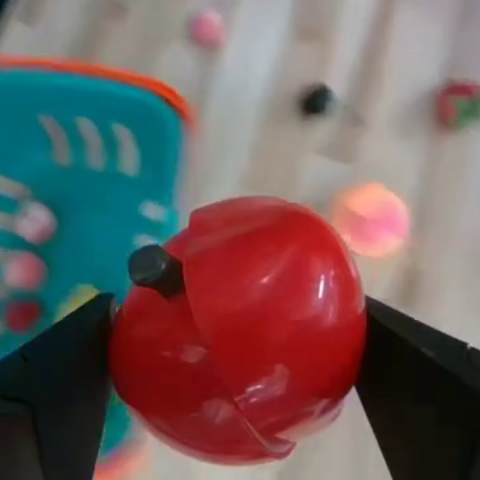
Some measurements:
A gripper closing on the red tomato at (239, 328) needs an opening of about 0.055 m.
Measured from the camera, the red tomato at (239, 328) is 0.080 m away.
